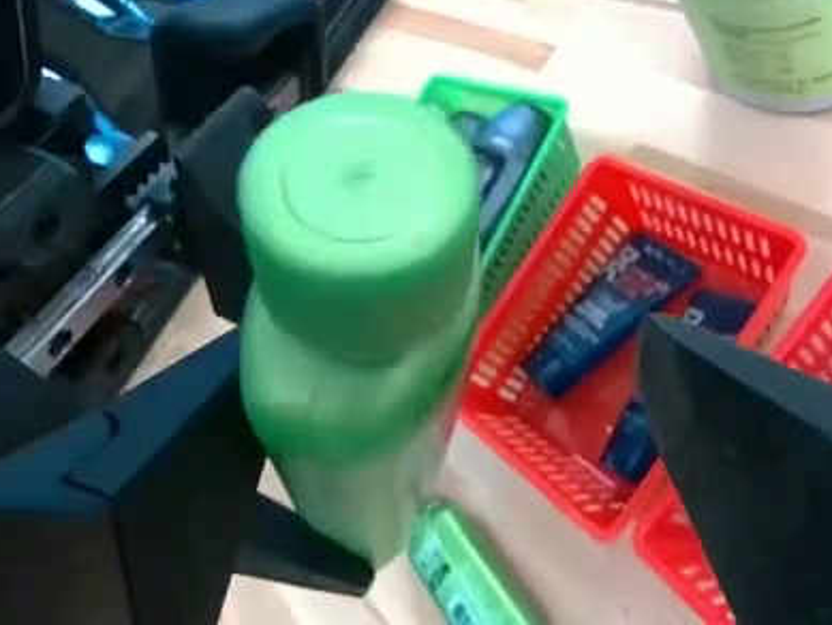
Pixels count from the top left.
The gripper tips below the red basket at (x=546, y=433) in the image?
no

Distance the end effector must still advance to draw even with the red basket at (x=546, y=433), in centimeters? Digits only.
21.7

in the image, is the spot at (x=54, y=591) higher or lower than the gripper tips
lower

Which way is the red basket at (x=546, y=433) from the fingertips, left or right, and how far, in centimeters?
6.4 to the right

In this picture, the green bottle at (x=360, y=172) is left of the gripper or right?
left

